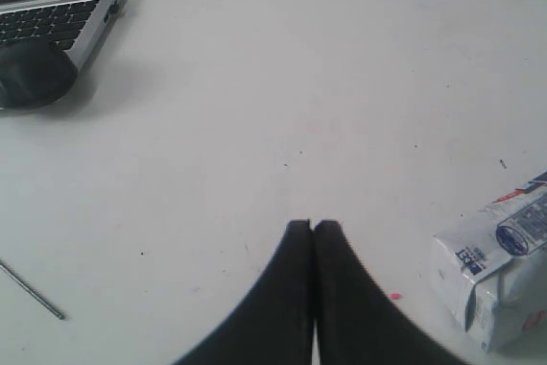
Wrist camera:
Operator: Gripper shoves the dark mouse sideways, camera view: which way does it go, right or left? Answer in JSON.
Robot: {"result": "left"}
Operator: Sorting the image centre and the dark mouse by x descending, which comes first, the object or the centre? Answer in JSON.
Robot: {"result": "the centre"}
